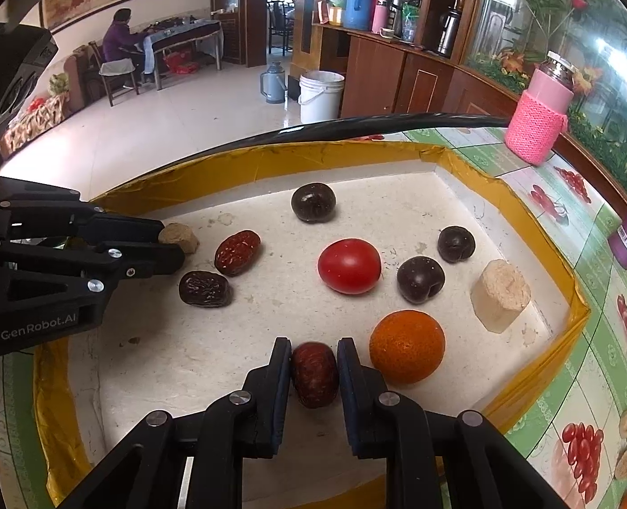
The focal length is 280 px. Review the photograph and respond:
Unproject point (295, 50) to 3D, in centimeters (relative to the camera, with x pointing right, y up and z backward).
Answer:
(-14.1, 167.0, -178.7)

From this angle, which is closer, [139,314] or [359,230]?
[139,314]

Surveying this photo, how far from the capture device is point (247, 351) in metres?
0.126

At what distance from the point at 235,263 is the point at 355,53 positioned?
5.284 feet

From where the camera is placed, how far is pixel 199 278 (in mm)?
133

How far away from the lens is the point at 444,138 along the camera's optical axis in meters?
0.290

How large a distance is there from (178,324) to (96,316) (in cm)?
5.5

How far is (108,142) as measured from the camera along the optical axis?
1.704 m

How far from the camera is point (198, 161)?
0.156 metres

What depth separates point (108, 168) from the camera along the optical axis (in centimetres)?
145.7

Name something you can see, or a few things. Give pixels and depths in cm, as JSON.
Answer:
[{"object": "red tomato", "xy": [349, 266], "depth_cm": 13.5}, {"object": "tray", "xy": [269, 156], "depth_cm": 17.3}, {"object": "orange", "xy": [406, 347], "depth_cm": 10.7}, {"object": "red date", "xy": [315, 373], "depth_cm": 10.4}]

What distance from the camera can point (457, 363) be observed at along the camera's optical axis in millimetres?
128

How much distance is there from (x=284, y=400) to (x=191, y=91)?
308.9 centimetres

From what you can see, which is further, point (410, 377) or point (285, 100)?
point (285, 100)

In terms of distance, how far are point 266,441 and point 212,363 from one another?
0.230 feet

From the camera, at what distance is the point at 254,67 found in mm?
2817

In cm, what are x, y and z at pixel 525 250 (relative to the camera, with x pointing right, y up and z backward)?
(15.5, 0.6, -15.7)

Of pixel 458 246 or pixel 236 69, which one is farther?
pixel 236 69
